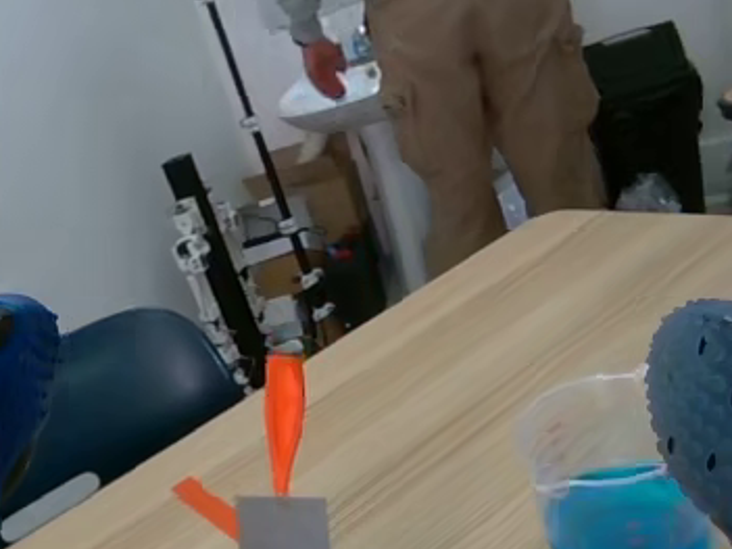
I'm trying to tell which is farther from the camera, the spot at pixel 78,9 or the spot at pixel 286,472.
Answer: the spot at pixel 78,9
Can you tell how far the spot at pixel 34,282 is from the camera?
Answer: ~1.50 metres
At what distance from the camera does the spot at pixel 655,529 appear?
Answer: ~0.37 metres
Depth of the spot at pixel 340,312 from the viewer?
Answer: ~2.40 metres
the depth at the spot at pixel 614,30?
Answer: ~2.53 metres
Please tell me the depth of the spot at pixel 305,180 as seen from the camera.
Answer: ~2.51 metres
